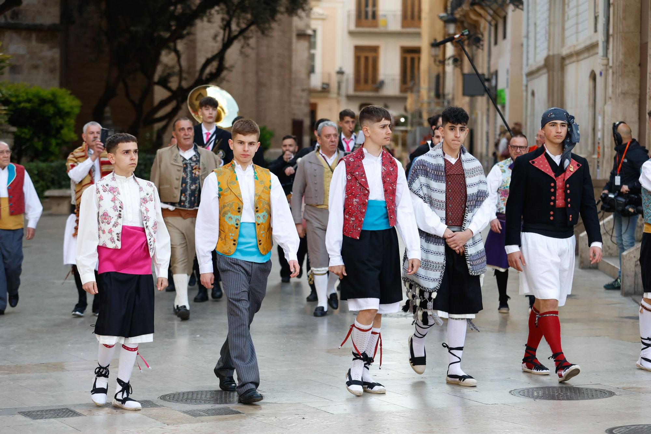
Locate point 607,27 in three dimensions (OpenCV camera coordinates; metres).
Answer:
(5.08, -3.41, 27.12)

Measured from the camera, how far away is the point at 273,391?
1065 centimetres

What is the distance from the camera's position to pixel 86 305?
1624 cm

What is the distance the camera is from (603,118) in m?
27.1

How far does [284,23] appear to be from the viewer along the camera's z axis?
229 feet

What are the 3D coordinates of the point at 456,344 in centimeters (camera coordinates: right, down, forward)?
(97, 94, 1109)

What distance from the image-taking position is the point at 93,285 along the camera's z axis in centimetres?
984

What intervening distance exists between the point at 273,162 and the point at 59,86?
91.3 ft

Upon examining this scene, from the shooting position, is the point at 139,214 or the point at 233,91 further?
the point at 233,91

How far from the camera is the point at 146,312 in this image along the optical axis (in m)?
10.1

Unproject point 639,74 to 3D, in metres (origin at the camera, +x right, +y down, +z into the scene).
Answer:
(5.16, -2.35, 24.74)

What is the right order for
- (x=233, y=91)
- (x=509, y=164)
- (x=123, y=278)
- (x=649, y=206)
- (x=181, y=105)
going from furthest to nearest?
(x=233, y=91), (x=181, y=105), (x=509, y=164), (x=649, y=206), (x=123, y=278)

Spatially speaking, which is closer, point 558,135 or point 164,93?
point 558,135

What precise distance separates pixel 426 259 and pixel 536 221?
889mm

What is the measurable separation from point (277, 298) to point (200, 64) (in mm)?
37060

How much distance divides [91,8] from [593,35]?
25.3 m

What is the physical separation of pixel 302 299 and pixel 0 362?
21.2 ft

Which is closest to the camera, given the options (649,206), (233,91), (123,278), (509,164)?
(123,278)

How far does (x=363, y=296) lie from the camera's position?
34.1 feet

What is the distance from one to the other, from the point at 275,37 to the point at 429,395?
59.3 m

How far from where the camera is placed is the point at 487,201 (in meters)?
11.1

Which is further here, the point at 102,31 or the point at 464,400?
the point at 102,31

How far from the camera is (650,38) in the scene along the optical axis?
20.7 meters
